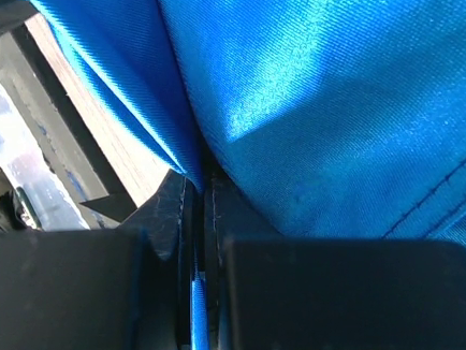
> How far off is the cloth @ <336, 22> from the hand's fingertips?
about 8.4 centimetres
